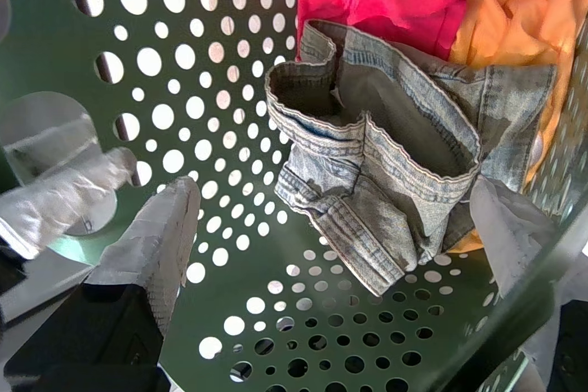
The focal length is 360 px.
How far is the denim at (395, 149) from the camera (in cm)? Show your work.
Real span ≈ 17.1 cm
Endpoints: (368, 288), (415, 50)
Apparent span = √((415 - 368)² + (288 - 50)²) = 243 px
Depth = focal length × real span / apparent span = 360 × 17.1 / 243 = 25.3 cm
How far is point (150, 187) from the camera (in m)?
0.25
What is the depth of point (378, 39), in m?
0.26
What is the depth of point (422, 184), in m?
0.21
